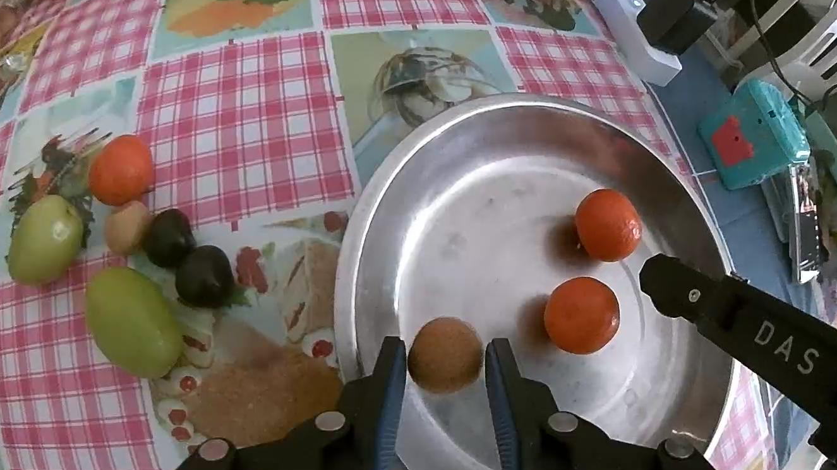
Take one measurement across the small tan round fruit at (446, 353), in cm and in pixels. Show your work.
Physical size ≈ 2.6 cm
Edge pixels: (434, 392), (458, 319)
Apparent size = √((458 - 434)² + (392 - 319)²) = 77 px
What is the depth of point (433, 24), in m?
0.239
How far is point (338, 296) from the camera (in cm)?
13.7
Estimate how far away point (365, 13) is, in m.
0.228
